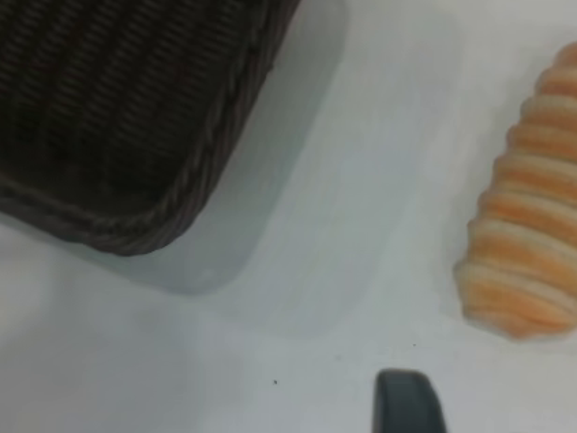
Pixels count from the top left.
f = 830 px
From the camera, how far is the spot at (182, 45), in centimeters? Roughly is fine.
Maybe 47 cm.
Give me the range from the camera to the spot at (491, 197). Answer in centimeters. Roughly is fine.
Estimated at 40 cm.
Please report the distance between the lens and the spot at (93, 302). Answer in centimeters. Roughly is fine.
Somewhere near 45 cm.
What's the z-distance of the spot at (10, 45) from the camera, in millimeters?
Depth: 485 mm.
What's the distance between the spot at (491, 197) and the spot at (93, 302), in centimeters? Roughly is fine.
Just about 21 cm.
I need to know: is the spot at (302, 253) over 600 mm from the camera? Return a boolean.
False
